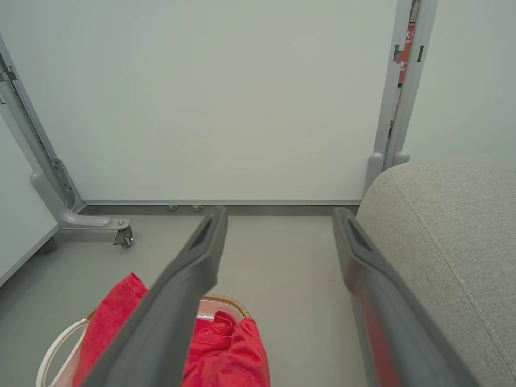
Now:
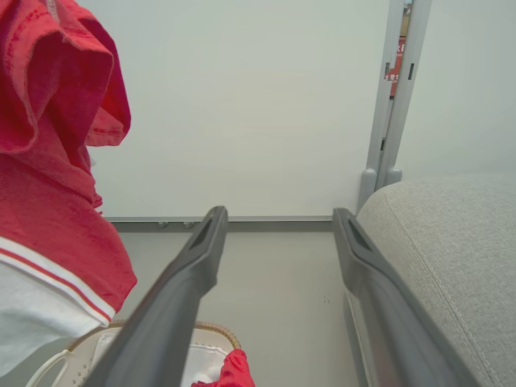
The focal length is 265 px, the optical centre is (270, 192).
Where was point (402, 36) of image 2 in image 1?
[411, 22]
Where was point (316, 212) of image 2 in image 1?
[322, 196]
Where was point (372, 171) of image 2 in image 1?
[380, 155]
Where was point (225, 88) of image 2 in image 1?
[235, 70]
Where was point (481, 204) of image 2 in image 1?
[487, 181]
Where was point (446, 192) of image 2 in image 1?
[452, 171]
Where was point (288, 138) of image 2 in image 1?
[296, 121]
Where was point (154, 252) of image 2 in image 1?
[165, 233]
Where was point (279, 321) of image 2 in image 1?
[286, 298]
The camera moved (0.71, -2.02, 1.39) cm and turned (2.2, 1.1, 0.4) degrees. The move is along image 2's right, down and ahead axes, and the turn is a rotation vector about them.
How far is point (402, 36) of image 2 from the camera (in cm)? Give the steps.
In image 1: (411, 22)
Lens distortion: small
Without the rotation = (411, 22) rotated by (-2.2, -1.1, -0.4) degrees = (400, 37)
Disparity in x = 400 − 402 = -2 px, too small to triangulate
Estimated depth ≈ 58.0 cm
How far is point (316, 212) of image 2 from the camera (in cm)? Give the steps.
In image 1: (322, 196)
Lens distortion: small
Without the rotation = (322, 196) rotated by (-2.2, -1.1, -0.4) degrees = (317, 206)
Disparity in y = 206 − 212 = -6 px, too small to triangulate
Estimated depth ≈ 80.2 cm
